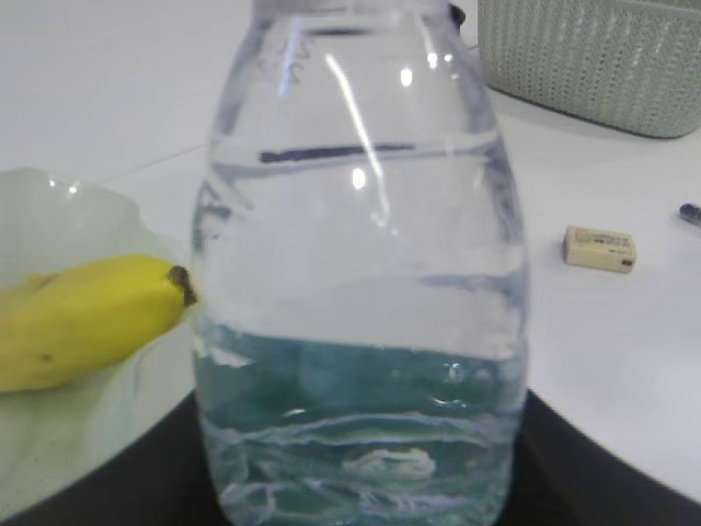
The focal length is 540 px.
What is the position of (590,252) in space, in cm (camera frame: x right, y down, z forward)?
(12.2, 0.4, 27.5)

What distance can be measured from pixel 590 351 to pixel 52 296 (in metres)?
0.211

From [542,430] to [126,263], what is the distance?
13.6cm

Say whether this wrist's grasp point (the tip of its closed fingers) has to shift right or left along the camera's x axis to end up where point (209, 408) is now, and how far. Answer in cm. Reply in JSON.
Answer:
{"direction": "left", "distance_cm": 2.6}

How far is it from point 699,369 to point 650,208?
0.421 ft

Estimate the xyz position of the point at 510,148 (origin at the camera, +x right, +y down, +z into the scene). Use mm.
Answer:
(115, -70, 389)

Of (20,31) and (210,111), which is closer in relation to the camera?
(210,111)

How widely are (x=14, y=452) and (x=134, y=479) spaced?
159 millimetres

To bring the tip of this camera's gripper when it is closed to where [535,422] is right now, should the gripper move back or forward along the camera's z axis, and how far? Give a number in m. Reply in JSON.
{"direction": "back", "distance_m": 0.034}

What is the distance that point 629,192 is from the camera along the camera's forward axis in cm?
34.2

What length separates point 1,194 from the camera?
9.64 inches

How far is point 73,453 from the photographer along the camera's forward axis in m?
0.192

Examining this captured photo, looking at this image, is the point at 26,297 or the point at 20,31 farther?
the point at 20,31

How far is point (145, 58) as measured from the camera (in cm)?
53.3

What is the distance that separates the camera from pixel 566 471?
0.073 metres

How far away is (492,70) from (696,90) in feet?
0.513

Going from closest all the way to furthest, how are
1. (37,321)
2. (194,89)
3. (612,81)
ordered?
1. (37,321)
2. (612,81)
3. (194,89)

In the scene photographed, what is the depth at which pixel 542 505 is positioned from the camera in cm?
7.3

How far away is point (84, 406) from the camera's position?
0.205m

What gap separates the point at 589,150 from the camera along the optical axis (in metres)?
0.387

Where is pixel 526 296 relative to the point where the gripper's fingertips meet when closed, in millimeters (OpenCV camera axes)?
(83, -7, 144)

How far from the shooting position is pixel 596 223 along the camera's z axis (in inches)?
12.39

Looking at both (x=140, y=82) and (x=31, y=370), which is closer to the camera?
(x=31, y=370)

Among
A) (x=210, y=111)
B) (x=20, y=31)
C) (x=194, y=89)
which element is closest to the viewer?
(x=210, y=111)

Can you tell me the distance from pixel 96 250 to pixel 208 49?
38.4cm

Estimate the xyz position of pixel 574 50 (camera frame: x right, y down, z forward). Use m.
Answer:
(0.164, -0.142, 0.398)

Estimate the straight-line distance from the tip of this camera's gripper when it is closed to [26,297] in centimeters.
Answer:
12.3
